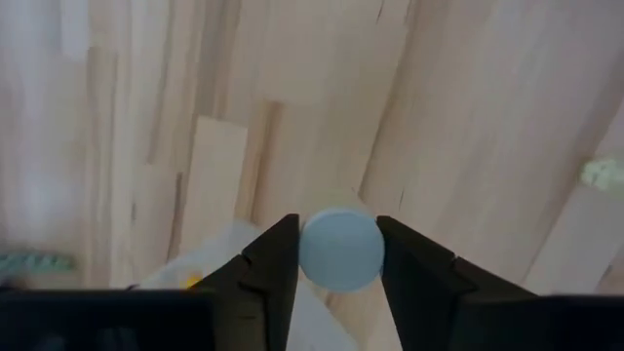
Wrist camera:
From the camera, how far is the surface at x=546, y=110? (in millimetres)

202 mm

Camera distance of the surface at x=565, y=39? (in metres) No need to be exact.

0.19 m

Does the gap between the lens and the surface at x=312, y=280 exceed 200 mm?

nope

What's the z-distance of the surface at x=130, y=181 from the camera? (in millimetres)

266 mm

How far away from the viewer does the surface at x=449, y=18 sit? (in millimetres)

195 mm

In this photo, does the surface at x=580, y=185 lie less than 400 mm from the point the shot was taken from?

yep

